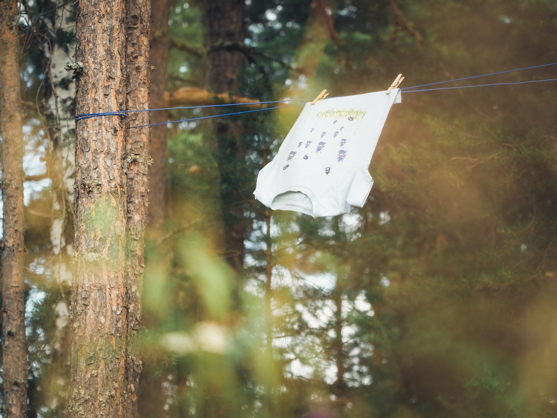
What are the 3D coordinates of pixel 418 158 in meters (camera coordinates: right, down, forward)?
(1.34, -0.49, 9.53)

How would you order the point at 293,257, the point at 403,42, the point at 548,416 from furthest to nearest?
the point at 403,42
the point at 293,257
the point at 548,416

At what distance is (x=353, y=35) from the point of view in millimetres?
13201

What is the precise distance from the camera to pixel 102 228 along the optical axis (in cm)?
515

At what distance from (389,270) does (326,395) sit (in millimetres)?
2252

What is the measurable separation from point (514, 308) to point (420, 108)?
261 centimetres

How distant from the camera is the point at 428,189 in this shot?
1059cm

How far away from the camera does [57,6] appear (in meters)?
8.12

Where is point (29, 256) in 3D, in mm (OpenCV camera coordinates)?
(-2233, 426, 8926)

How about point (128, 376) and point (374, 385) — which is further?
point (374, 385)

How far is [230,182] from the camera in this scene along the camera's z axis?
383 inches

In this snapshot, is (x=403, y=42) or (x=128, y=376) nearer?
(x=128, y=376)

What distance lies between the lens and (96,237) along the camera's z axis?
5.12 metres

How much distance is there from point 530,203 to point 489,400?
2263 mm

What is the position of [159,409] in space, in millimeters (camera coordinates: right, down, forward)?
(-1140, 1924, 9533)

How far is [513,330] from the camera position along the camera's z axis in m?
10.1

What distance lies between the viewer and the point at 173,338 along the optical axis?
9.08m

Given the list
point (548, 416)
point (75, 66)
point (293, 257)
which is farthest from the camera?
point (293, 257)

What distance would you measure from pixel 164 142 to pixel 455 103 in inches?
127

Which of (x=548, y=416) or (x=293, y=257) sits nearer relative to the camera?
(x=548, y=416)

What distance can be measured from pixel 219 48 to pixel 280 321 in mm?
4127

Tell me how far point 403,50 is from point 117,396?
737cm

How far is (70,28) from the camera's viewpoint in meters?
8.35
